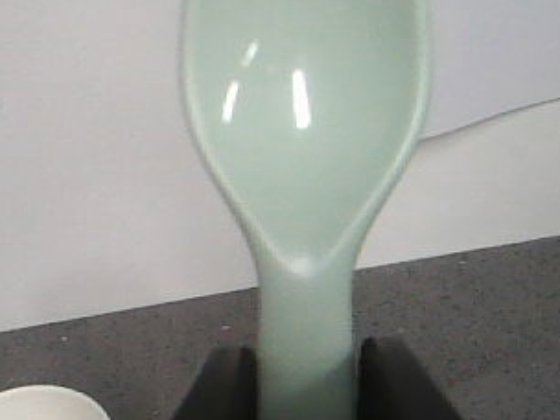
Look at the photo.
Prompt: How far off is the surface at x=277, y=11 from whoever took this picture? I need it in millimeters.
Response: 130 millimeters

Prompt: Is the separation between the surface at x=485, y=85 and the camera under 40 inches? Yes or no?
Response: Yes

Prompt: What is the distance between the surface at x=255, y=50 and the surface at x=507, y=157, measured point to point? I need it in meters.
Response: 0.507 meters

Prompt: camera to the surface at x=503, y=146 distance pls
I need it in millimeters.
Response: 605 millimeters

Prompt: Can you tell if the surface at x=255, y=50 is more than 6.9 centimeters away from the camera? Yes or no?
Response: Yes

